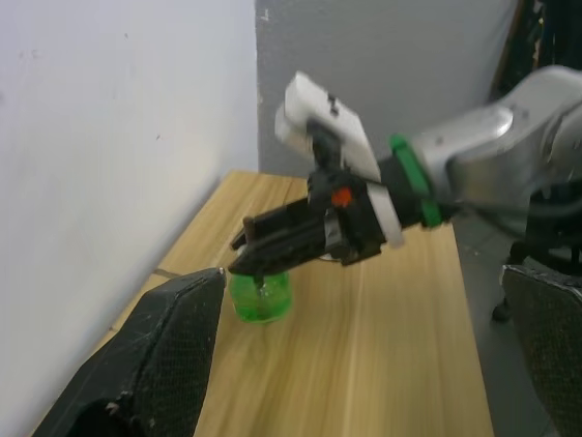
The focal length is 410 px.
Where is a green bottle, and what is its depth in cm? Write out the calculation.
Position in the image: (261, 300)
Edge pixels: (232, 300), (291, 296)
Apparent size = √((291 - 232)² + (300 - 296)²) = 59 px
Actual size ≈ 4.9 cm
Distance from the camera = focal length × actual size / apparent size = 410 × 4.9 / 59 = 34.1 cm
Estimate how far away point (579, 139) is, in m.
0.239
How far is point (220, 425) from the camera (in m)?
0.270
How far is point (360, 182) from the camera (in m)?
0.249
